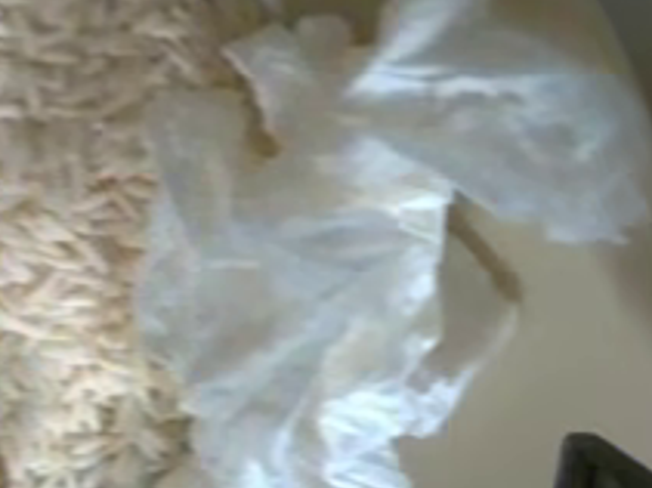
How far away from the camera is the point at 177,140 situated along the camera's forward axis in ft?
0.449

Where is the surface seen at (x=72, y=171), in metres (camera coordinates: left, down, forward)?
(0.036, -0.010, 0.139)

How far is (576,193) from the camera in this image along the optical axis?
111 millimetres

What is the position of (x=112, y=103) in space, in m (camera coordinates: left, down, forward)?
(0.030, -0.020, 0.138)

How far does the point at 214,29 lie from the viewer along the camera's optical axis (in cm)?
13.7

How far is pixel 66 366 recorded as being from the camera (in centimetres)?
15.0

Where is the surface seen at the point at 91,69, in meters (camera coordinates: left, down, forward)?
(0.033, -0.024, 0.136)

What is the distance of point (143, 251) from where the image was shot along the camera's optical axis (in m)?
0.144

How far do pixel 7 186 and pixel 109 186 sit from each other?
0.014 m

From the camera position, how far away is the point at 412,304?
124 millimetres

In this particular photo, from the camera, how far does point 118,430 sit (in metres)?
0.157

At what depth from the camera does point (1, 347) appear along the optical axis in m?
0.147

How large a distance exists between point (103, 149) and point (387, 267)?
1.78 inches

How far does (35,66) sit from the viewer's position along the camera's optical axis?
13.4 cm
